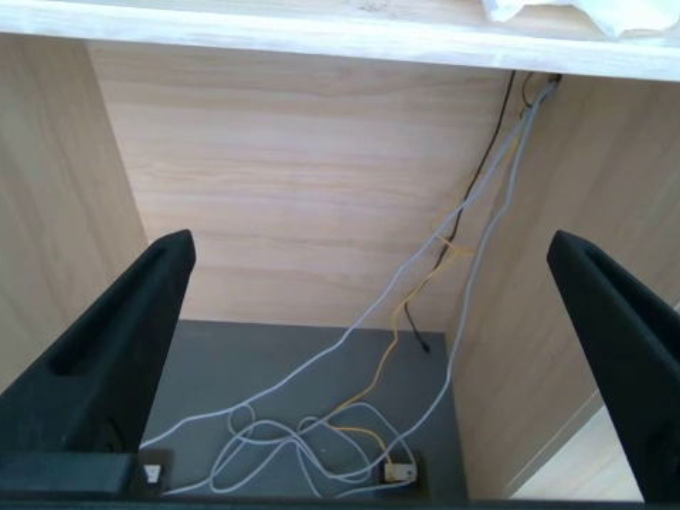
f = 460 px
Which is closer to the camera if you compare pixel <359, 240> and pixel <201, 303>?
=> pixel <359, 240>
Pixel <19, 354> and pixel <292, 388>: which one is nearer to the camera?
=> pixel <19, 354>
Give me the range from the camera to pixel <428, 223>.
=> 106.7 cm
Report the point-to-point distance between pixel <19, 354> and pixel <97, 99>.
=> 45.5 cm
